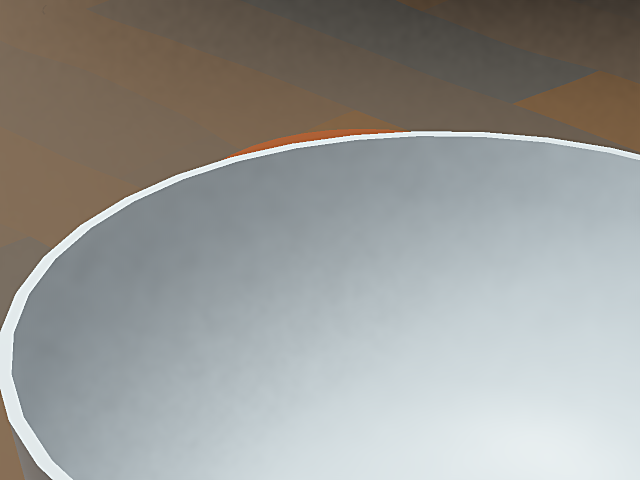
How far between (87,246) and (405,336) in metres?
0.097

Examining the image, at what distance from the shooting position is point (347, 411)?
46.1cm

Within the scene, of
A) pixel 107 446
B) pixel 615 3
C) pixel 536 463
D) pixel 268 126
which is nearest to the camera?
pixel 107 446

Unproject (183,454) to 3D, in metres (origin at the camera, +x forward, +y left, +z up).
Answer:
(0.433, 0.034, -0.053)

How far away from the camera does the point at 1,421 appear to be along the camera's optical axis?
1.593 ft

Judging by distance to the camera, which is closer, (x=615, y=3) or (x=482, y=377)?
(x=482, y=377)

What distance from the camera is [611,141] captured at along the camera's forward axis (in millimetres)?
643

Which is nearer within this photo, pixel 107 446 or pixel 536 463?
pixel 107 446

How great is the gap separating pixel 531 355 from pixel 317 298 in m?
0.059

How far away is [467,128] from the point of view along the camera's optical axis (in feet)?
2.145

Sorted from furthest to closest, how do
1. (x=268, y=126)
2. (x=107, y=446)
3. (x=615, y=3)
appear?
(x=615, y=3) > (x=268, y=126) > (x=107, y=446)

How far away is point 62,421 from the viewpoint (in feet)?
1.308

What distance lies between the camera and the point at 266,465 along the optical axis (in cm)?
44.6

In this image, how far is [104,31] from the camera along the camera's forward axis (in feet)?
2.441

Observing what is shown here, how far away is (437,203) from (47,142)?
22.2 centimetres

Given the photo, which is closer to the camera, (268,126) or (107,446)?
(107,446)

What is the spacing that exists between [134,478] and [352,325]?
8.2 centimetres

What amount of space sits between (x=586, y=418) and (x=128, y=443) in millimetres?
119

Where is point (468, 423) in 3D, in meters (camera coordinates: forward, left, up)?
(0.462, -0.039, -0.048)

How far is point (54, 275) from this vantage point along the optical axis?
1.330ft

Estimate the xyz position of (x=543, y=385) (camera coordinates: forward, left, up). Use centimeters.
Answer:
(46.2, -5.9, -3.8)

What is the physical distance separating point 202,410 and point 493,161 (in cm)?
10.1

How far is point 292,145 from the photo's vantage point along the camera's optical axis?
0.459m
